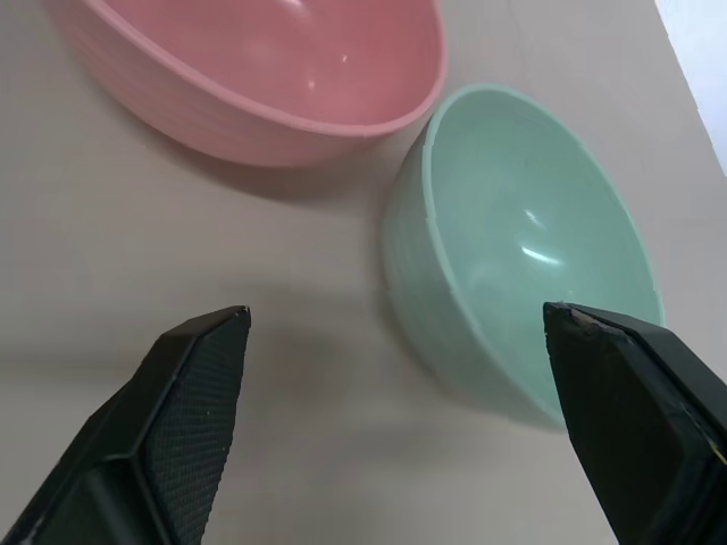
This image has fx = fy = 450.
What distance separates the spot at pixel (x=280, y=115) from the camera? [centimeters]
11.5 centimeters

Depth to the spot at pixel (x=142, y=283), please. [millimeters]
139 millimeters

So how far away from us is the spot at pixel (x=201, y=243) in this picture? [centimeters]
15.4 centimeters

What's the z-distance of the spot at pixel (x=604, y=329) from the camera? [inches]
3.0 inches

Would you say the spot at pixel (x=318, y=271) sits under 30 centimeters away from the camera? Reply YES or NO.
YES

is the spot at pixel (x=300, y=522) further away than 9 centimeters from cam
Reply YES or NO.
YES

